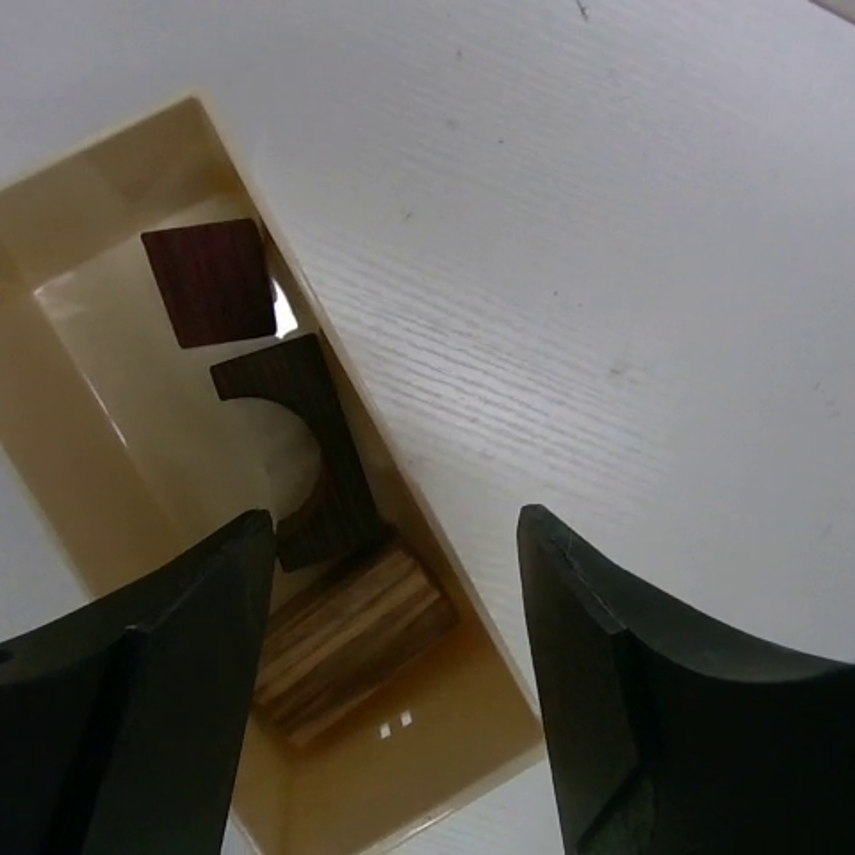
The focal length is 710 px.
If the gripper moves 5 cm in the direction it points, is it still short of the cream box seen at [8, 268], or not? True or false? True
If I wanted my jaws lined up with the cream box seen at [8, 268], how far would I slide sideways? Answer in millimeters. 111 mm left
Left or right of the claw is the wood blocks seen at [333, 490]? Left
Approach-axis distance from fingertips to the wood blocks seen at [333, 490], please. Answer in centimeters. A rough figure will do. 3 cm
